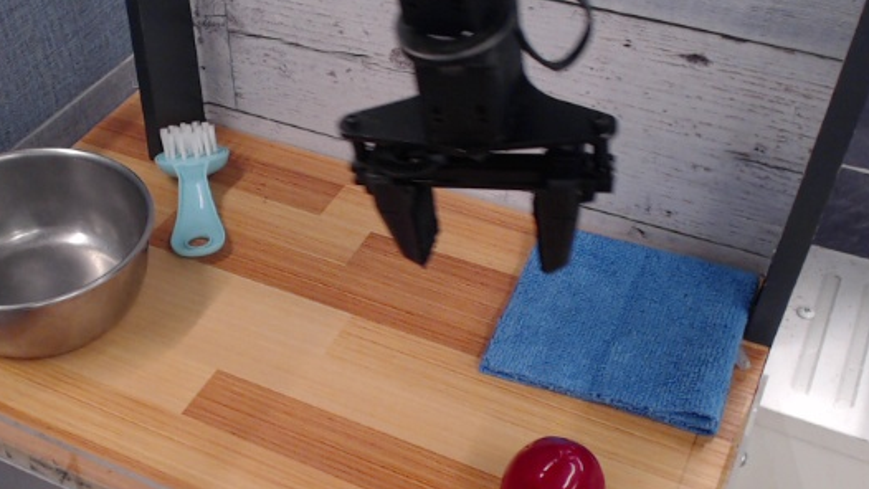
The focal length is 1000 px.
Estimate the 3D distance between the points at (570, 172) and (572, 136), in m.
0.015
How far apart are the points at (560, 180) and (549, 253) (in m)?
0.039
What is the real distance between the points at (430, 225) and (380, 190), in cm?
4.2
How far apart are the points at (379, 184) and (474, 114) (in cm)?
5.4
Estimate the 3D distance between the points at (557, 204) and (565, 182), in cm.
1.0
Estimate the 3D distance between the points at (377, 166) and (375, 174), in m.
0.004
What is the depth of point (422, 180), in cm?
39.9
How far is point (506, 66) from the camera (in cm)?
36.0
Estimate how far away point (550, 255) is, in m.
0.398
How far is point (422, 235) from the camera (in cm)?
42.1
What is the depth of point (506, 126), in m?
0.369
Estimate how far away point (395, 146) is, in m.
0.393
